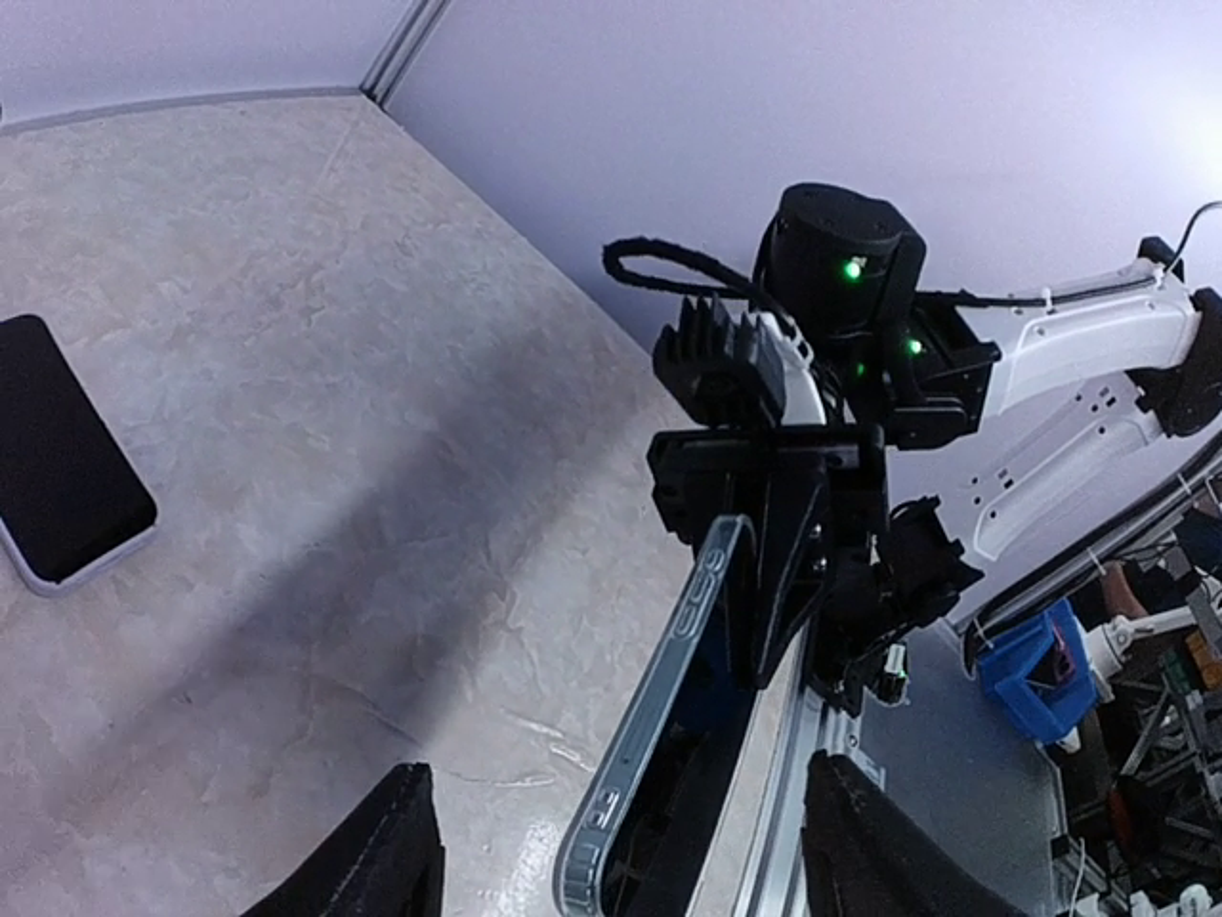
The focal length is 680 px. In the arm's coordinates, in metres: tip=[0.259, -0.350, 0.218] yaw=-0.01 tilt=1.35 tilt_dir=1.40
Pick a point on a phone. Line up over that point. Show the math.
Phone: at (79, 511)
Going straight down, the gripper lands at: (302, 909)
Offset right in the picture ≈ -0.147 m
Offset up in the picture ≈ 0.121 m
Picture right, in the arm's axes = (cos(yaw), sin(yaw)) = (cos(-0.01), sin(-0.01)) = (1.000, -0.010)
Picture up, in the arm's axes = (-sin(yaw), cos(yaw)) = (0.010, 1.000)
Move = offset right * picture right + offset up * picture up = -0.147 * (1.000, -0.010) + 0.121 * (0.010, 1.000) = (-0.146, 0.122) m
Target = tip + move = (0.259, -0.350) + (-0.146, 0.122) = (0.113, -0.228) m
Length of the move = sqrt((-0.146)^2 + 0.122^2) = 0.190 m
Lined up to begin with (within 0.02 m)? 0.190 >= 0.02, so no
